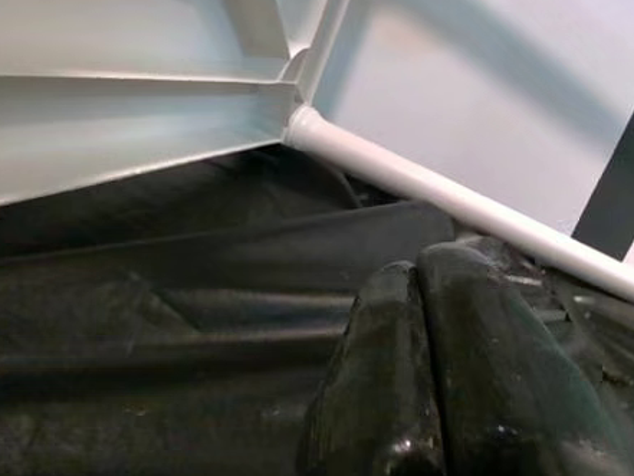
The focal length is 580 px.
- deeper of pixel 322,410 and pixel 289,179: pixel 289,179
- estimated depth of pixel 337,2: 38 cm
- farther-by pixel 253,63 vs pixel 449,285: 23 cm
